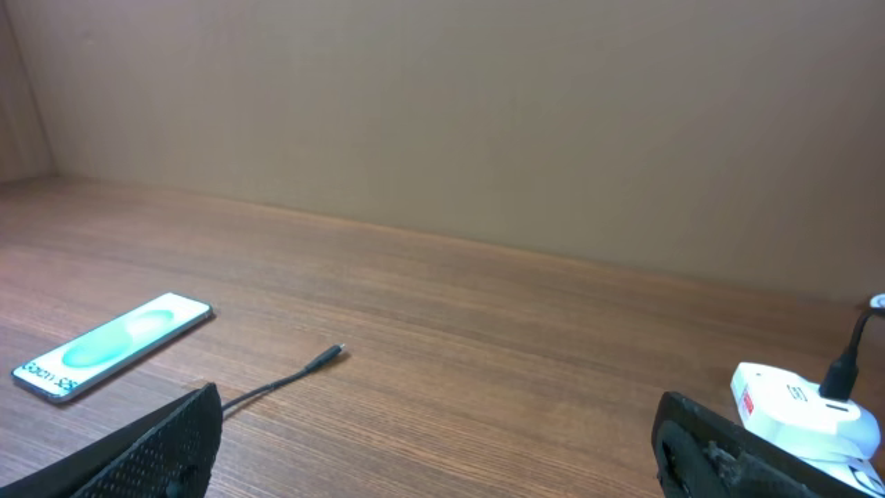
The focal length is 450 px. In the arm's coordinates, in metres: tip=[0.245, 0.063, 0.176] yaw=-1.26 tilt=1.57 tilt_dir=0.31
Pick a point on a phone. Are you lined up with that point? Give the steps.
Phone: at (62, 372)
Spot straight below the gripper: below the picture
Gap right in the picture ≈ -0.294 m
Gap up in the picture ≈ 0.209 m
Picture right, in the arm's axes = (cos(yaw), sin(yaw)) = (cos(-1.26), sin(-1.26)) = (0.306, -0.952)
Picture up, in the arm's axes = (-sin(yaw), cos(yaw)) = (0.952, 0.306)
Move = gap right × picture right + gap up × picture up = -0.294 × (0.306, -0.952) + 0.209 × (0.952, 0.306) = (0.109, 0.344) m
Goal = tip + move = (0.245, 0.063) + (0.109, 0.344) = (0.354, 0.407) m
Distance to move = √(0.109² + 0.344²) = 0.361 m
Lined up (within 0.02 m)? 0.361 ≥ 0.02, so no
